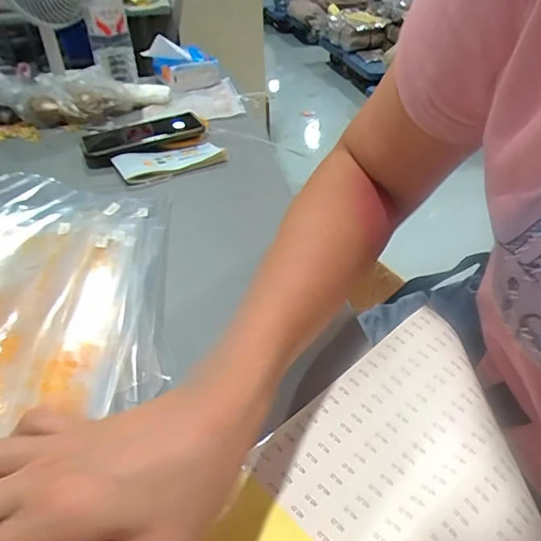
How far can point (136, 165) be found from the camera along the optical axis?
61.2cm

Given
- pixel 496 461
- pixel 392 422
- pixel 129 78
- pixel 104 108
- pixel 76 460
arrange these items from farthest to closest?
pixel 129 78 → pixel 104 108 → pixel 392 422 → pixel 496 461 → pixel 76 460

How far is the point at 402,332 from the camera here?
349mm

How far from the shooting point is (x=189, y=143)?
0.67 metres

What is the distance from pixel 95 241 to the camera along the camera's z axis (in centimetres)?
46.7

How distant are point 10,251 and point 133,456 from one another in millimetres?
354

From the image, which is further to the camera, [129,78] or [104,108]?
[129,78]

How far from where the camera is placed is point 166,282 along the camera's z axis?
0.43 metres

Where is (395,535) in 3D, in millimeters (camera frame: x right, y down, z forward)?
(62, 132, 236)

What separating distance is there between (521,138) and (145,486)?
228mm

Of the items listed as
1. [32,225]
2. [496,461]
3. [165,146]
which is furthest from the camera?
[165,146]

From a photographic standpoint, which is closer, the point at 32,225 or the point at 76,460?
the point at 76,460

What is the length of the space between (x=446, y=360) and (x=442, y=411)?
44mm

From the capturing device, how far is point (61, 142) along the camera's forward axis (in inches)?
28.68

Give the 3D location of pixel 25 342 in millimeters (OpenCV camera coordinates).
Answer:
(-182, 53, 352)

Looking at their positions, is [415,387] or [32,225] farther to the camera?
[32,225]

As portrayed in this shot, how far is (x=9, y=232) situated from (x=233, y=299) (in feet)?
0.81

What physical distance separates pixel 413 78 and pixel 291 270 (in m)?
0.13

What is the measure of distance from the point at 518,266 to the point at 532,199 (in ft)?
0.11

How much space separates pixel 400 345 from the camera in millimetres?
341

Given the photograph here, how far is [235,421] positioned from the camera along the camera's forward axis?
0.22m

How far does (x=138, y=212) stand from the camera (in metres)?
0.52

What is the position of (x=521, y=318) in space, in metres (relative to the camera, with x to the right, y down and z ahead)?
(0.126, 0.024, 0.239)
